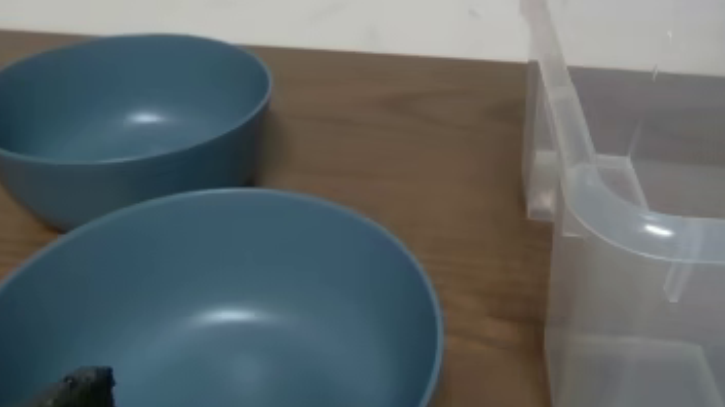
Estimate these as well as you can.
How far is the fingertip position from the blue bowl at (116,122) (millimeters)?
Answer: 429 mm
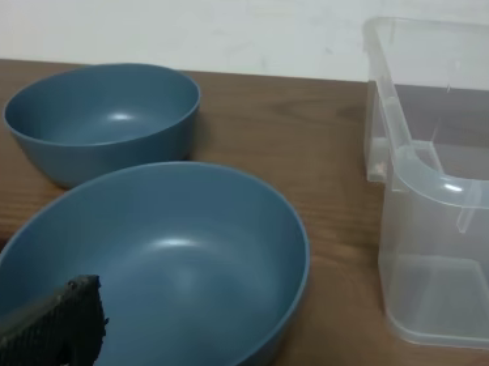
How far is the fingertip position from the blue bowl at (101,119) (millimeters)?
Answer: 428 mm
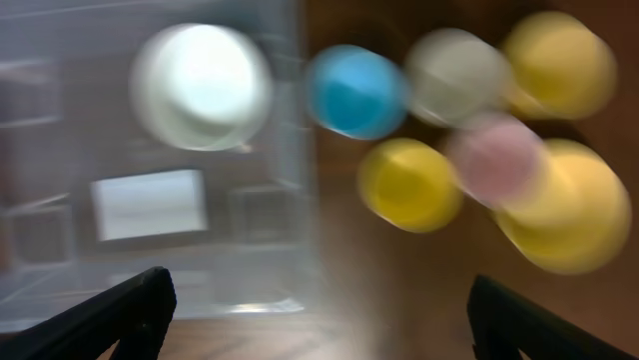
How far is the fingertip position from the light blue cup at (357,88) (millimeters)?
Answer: 234 mm
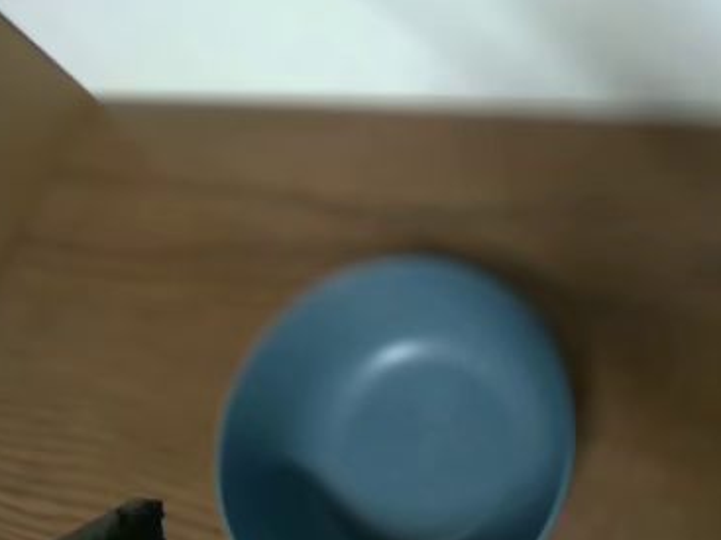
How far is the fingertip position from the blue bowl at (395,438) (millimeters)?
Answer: 255 mm
